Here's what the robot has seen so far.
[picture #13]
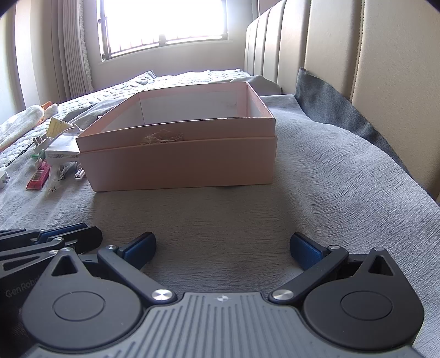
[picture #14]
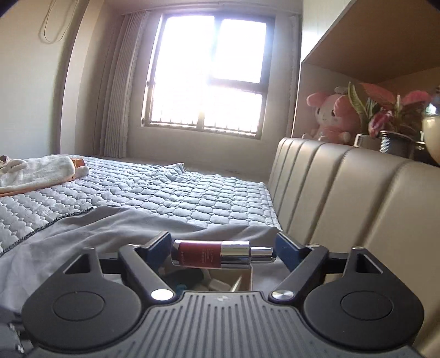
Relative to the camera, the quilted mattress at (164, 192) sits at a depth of 93.4cm.
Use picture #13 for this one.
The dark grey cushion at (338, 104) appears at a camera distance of 25.8cm.
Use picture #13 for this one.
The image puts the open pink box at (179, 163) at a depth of 18.4cm.
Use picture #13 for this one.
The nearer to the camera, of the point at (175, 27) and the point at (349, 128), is the point at (349, 128).
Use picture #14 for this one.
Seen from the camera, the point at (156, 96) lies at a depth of 222.4cm.
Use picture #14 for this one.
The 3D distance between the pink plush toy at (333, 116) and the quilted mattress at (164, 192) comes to 99.2cm.
